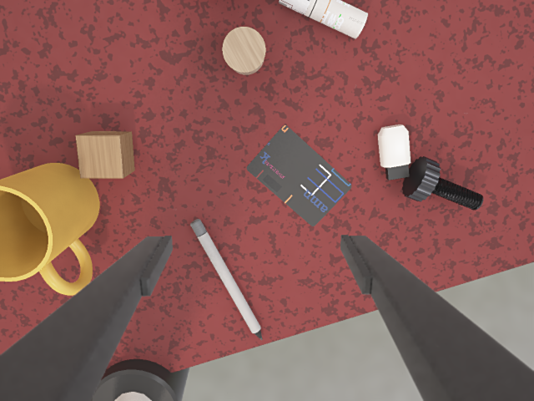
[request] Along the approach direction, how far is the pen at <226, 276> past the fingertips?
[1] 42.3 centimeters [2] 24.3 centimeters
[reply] [2] 24.3 centimeters
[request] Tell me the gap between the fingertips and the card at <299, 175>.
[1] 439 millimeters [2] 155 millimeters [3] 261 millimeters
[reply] [3] 261 millimeters
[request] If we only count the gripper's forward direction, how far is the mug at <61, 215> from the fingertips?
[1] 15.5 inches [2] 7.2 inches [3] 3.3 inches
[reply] [2] 7.2 inches
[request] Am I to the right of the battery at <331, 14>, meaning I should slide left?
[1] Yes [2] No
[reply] [2] No
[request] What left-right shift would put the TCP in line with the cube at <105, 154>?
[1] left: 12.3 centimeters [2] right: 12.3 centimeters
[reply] [1] left: 12.3 centimeters
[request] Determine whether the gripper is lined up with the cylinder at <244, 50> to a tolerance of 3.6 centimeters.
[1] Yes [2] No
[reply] [2] No
